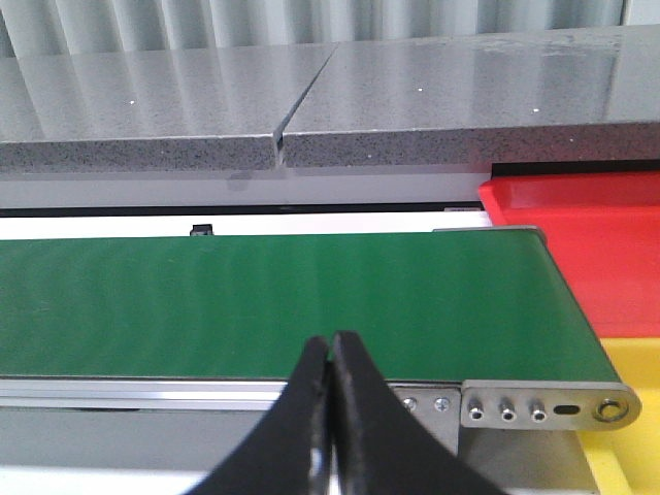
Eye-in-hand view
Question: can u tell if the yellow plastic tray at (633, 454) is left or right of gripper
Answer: right

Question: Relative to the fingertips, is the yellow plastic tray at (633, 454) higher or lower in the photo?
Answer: lower

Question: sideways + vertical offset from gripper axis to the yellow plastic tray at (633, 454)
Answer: 6.6 in to the right, then 5.6 in down

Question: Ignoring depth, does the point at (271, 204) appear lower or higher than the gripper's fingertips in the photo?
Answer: higher

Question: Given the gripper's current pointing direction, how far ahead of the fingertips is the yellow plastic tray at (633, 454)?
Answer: about 5.0 in

